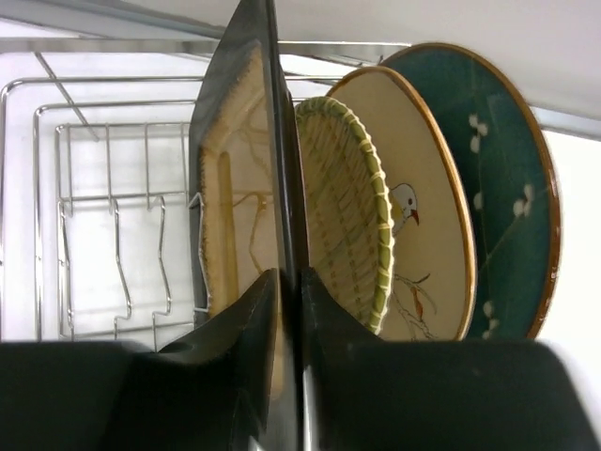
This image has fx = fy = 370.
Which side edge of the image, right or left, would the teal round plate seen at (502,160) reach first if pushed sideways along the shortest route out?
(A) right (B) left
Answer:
(A)
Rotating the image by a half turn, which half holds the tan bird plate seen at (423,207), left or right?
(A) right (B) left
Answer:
(B)
